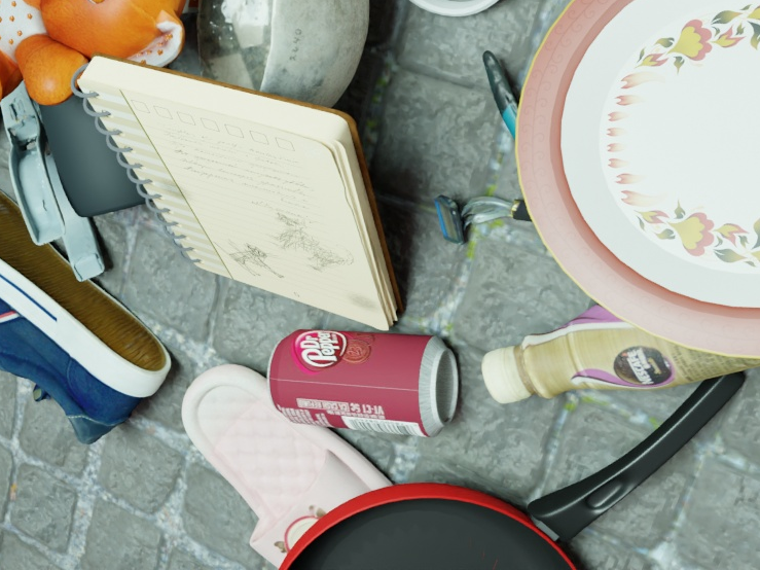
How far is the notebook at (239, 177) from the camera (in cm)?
56.7
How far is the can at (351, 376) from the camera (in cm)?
61.8
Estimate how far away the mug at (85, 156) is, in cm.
67.7
